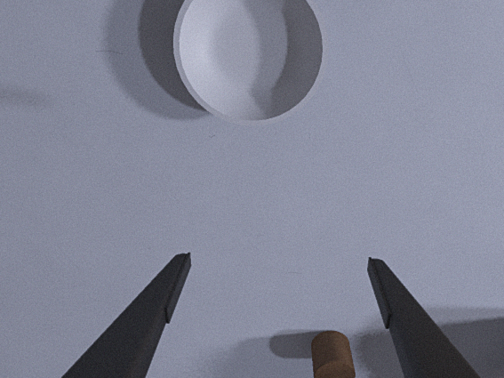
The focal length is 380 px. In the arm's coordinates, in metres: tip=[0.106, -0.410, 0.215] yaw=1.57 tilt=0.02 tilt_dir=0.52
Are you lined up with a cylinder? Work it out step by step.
Cylinder: pixel (332, 356)
Where the gripper would land: (280, 132)
Gap right in the picture ≈ 0.039 m
Gap up in the picture ≈ -0.153 m
Picture right, in the arm's axes = (cos(yaw), sin(yaw)) = (cos(1.57), sin(1.57)) = (0.001, 1.000)
Picture up, in the arm's axes = (-sin(yaw), cos(yaw)) = (-1.000, 0.001)
Move = gap right × picture right + gap up × picture up = 0.039 × (0.001, 1.000) + (-0.153) × (-1.000, 0.001) = (0.153, 0.039) m
New position = tip + move = (0.106, -0.410) + (0.153, 0.039) = (0.259, -0.371) m
Length of the move = √(0.153² + 0.039²) = 0.158 m
Lined up (within 0.02 m)? 0.158 ≥ 0.02, so no
